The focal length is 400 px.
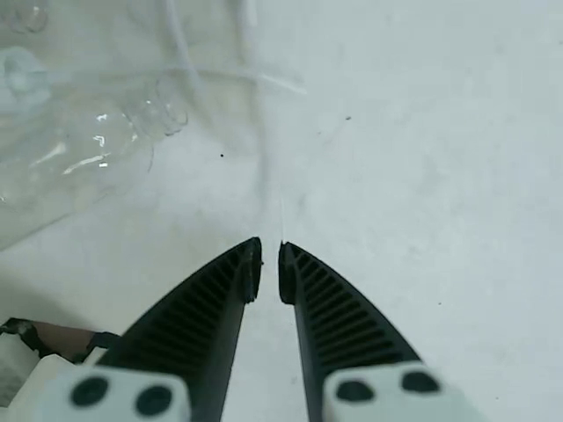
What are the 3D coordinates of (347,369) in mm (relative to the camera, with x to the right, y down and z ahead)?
(12, 33, 83)

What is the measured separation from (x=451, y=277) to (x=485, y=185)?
0.163 ft

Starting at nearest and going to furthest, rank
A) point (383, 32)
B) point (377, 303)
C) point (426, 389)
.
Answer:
point (426, 389) → point (383, 32) → point (377, 303)

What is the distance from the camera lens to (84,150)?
17.5cm

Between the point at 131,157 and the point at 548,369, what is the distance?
24.6 cm

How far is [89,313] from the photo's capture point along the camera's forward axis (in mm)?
227

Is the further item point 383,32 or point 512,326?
point 512,326

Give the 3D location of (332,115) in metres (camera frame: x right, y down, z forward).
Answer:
(0.018, -0.039, 0.161)

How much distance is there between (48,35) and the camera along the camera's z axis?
6.04 inches

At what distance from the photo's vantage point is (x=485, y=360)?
0.22 m

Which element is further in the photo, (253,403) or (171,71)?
(253,403)

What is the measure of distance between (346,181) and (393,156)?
0.02 metres

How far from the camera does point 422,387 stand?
0.07 meters

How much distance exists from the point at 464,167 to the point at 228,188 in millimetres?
103

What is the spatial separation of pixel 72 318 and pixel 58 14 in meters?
0.16

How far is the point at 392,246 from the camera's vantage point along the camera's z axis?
0.620 feet

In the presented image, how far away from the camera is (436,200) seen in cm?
17.6

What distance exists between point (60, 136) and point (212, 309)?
0.396 ft

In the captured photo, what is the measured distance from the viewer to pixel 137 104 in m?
0.16

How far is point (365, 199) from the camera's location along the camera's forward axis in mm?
178

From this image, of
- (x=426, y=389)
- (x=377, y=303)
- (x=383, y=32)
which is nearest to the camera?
(x=426, y=389)

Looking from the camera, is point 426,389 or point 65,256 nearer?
point 426,389

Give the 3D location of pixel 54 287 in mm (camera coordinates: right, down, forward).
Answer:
(-128, 41, 218)
